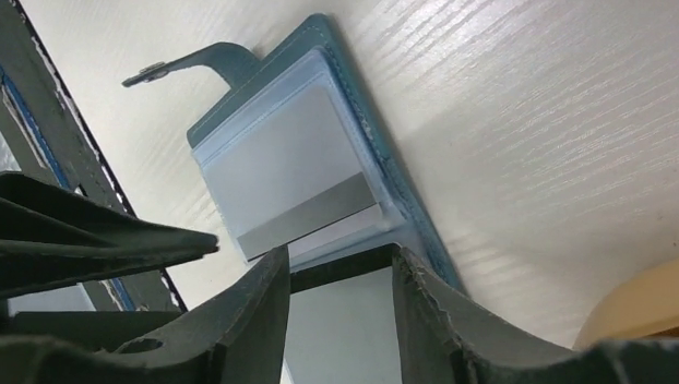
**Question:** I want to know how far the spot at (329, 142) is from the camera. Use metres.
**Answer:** 0.173 m

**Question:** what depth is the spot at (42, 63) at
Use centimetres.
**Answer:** 31.3 cm

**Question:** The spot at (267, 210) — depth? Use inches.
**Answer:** 8.1 in

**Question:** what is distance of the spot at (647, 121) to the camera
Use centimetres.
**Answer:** 12.1 cm

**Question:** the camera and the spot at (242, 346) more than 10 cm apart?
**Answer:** no

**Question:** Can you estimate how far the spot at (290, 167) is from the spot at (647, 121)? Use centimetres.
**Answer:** 12.1 cm

